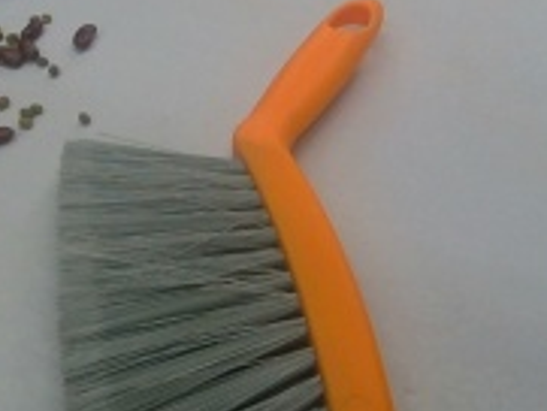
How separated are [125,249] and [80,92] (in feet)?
0.32

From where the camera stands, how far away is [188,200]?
0.20 meters

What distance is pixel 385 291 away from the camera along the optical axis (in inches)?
7.72

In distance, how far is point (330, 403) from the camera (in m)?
0.15

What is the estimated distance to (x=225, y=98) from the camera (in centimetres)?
25.8

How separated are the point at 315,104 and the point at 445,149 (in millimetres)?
49

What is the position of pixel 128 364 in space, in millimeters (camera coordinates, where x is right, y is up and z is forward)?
(-37, -40, 164)

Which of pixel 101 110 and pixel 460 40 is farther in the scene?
pixel 460 40

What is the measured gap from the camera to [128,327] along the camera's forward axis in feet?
0.56

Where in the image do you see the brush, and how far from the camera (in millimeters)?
[312, 261], 180 millimeters

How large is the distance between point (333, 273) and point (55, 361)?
0.258 ft

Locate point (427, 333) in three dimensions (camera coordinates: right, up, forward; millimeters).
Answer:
(42, -35, 187)

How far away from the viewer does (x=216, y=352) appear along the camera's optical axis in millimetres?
167

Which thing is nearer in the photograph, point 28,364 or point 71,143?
point 28,364

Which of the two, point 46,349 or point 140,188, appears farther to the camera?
point 140,188

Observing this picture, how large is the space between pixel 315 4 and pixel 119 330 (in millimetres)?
200

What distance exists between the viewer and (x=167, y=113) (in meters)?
0.25

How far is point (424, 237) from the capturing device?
0.693ft
